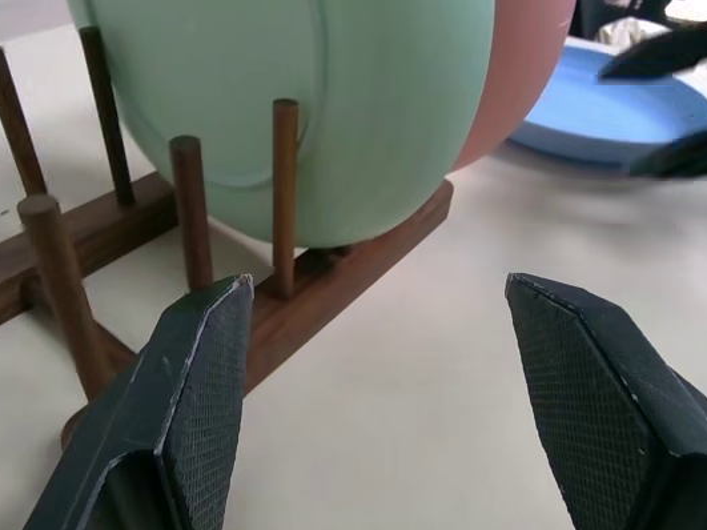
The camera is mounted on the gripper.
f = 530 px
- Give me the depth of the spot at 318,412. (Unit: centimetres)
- 18 centimetres
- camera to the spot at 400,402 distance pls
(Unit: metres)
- 0.19 metres
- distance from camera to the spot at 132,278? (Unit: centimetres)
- 23 centimetres
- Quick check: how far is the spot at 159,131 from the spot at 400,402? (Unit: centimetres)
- 14 centimetres
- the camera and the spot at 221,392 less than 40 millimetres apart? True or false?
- False
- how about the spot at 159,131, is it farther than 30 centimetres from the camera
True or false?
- False
